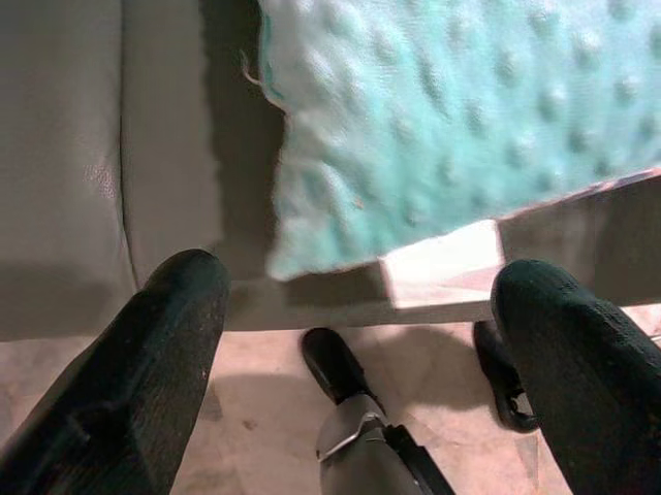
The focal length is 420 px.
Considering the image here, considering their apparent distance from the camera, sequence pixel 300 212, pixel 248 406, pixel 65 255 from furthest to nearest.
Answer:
pixel 248 406 → pixel 65 255 → pixel 300 212

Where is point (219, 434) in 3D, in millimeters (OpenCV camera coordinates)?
(-197, 317, 708)

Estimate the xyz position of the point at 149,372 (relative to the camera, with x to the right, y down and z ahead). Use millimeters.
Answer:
(-28, 19, 62)

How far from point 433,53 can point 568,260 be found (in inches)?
7.66

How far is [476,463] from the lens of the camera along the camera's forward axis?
719 mm

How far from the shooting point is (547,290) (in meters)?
0.085

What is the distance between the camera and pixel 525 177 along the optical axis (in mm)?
157

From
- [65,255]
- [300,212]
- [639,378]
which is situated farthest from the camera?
[65,255]

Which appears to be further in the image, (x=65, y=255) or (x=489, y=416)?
(x=489, y=416)

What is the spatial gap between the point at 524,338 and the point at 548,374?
0.011 meters

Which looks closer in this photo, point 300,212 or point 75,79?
point 300,212

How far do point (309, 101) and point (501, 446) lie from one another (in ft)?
2.449

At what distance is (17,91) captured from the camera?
261 mm

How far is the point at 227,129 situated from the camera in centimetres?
26.4

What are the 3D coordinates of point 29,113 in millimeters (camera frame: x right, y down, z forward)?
(-189, -82, 258)

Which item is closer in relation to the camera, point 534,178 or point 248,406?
point 534,178

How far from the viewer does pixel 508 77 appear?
0.144 metres

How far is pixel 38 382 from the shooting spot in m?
0.709

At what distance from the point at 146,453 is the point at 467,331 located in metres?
0.713

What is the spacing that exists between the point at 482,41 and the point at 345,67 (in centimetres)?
4.7

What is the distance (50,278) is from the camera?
254 millimetres

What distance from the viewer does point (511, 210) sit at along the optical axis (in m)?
0.169

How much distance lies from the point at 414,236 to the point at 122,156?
7.74 inches
